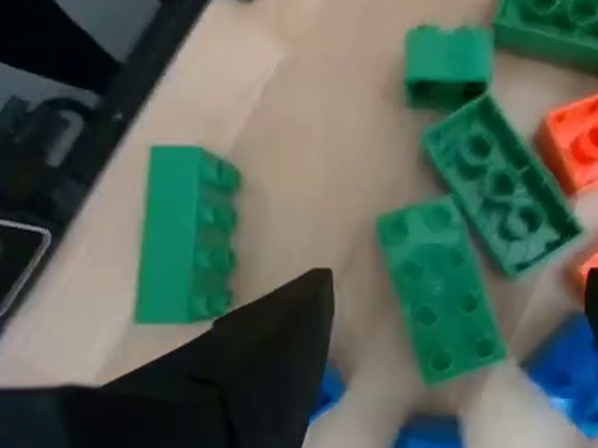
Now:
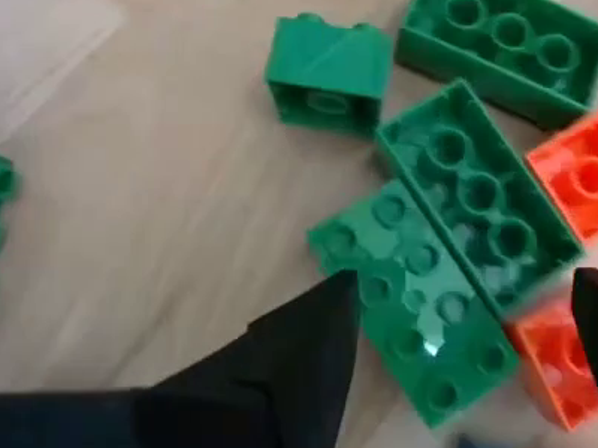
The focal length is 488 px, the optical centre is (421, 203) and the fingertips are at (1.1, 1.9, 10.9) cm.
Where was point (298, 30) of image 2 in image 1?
[419, 40]
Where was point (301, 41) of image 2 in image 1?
[422, 48]
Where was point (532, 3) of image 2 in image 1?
out of view
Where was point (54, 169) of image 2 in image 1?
[261, 168]
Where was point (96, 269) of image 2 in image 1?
[300, 234]
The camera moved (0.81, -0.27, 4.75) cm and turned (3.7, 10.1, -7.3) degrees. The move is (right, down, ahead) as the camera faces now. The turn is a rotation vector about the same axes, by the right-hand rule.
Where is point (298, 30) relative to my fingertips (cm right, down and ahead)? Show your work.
Same point in image 1: (419, 40)
Lens distortion: small
With the camera's turn undone = (419, 40) rotated by (-3.7, -10.1, 7.3) degrees = (352, 68)
Shift in x = 352 − 298 = 54 px
Pixels from centre = 352 − 421 = -69 px
Depth = (focal length × move right − pixels from centre × move ahead) ÷ shift = (488 × 0.81 − (-69) × 4.75) ÷ 54 = (395.28 − (-327.75)) ÷ 54 = 723.03 ÷ 54 = 13.4 cm
Right of the camera = (x − centre x) × depth ÷ focal length = (298 − 421) × 13.4 ÷ 488 = -3.4 cm
Down from the camera = (y − centre y) × depth ÷ focal length = (30 − 203) × 13.4 ÷ 488 = -4.8 cm
Offset = (right, down, depth) − fingertips = (-3.4, -4.8, 13.4) − (1.1, 1.9, 10.9) = (-4.5, -6.7, 2.5) cm
Between the fingers? no
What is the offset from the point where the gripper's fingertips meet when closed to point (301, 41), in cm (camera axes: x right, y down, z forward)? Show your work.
Same point in image 1: (422, 48)
Lens distortion: small
With the camera's turn undone = (422, 48) rotated by (-3.7, -10.1, 7.3) degrees = (354, 76)
Shift in x = 354 − 301 = 53 px
Pixels from centre = 354 − 421 = -67 px
Depth = (focal length × move right − pixels from centre × move ahead) ÷ shift = (488 × 0.81 − (-67) × 4.75) ÷ 53 = (395.28 − (-318.25)) ÷ 53 = 713.53 ÷ 53 = 13.5 cm
Right of the camera = (x − centre x) × depth ÷ focal length = (301 − 421) × 13.5 ÷ 488 = -3.3 cm
Down from the camera = (y − centre y) × depth ÷ focal length = (41 − 203) × 13.5 ÷ 488 = -4.5 cm
Offset = (right, down, depth) − fingertips = (-3.3, -4.5, 13.5) − (1.1, 1.9, 10.9) = (-4.4, -6.4, 2.6) cm
Between the fingers? no
